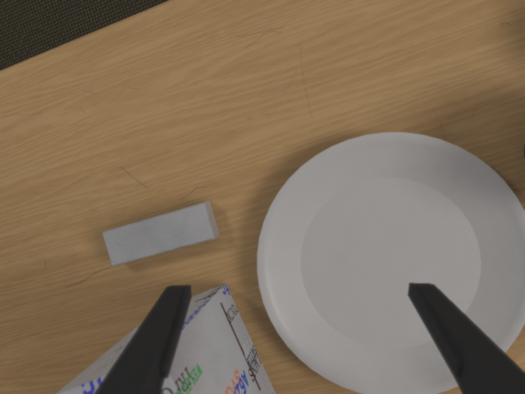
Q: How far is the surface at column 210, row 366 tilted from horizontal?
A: around 90°
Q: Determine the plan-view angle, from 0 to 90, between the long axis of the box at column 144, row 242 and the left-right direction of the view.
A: around 16°
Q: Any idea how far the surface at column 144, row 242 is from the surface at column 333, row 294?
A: around 11.0 centimetres
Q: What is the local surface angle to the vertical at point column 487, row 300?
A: around 70°
